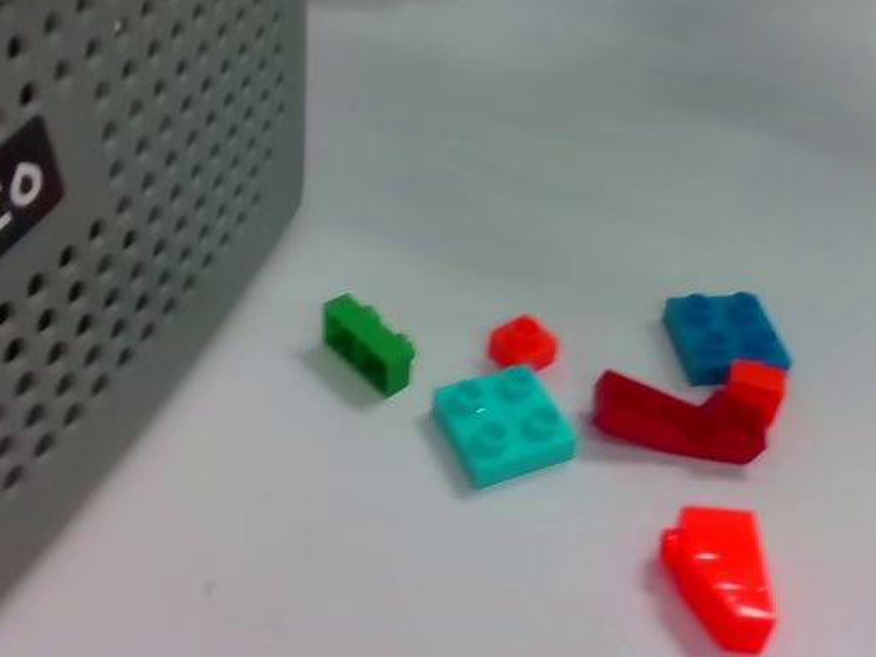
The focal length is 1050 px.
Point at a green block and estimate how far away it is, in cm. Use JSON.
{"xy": [380, 354], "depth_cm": 30.6}
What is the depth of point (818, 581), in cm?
27.7
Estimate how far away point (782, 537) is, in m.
0.287
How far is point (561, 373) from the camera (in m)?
0.328
